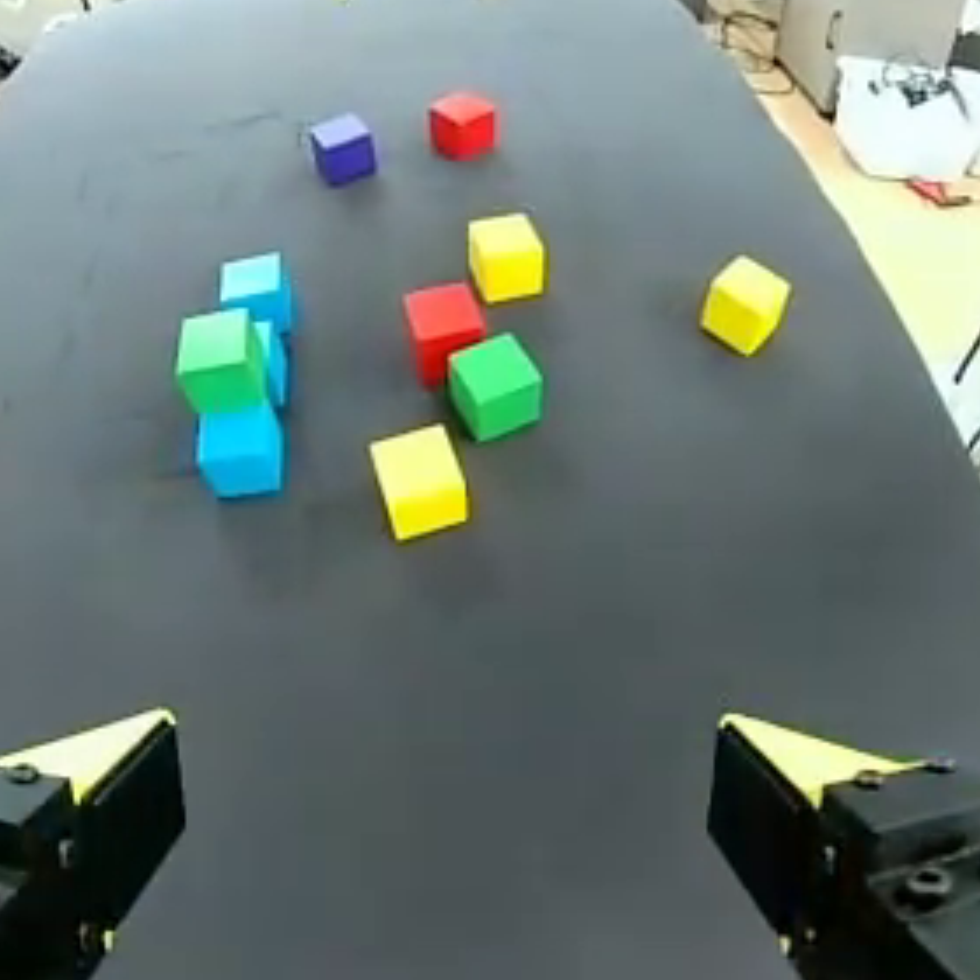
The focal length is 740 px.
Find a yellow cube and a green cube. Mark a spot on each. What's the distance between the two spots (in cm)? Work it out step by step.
Yellow cube: at (421, 484), depth ≈ 28.3 cm
Green cube: at (491, 372), depth ≈ 30.9 cm
Difference across the image ≈ 5.4 cm
Depth difference = 30.9 − 28.3 = 2.6 cm
Straight-line distance = √(difference across the image² + depth difference²) = √(5.4² + 2.6²) = 6.0 cm
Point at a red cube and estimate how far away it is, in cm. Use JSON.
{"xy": [446, 316], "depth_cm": 32.8}
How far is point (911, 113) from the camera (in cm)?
147.6
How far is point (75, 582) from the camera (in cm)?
30.0
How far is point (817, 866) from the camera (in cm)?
6.7
